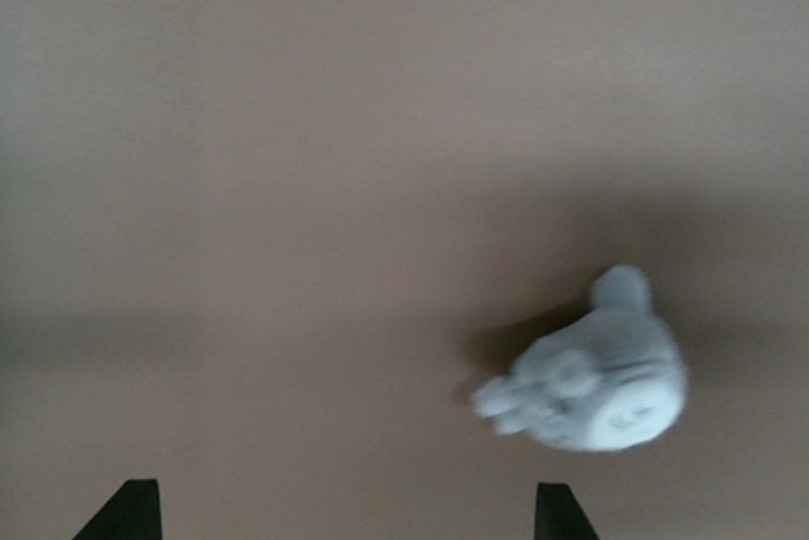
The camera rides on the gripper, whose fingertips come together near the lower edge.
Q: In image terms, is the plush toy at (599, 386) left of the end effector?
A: Nope
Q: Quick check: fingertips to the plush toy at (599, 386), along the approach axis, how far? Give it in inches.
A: Moving straight along its axis, the tool tip reaches the level of the plush toy at (599, 386) after 6.6 inches.
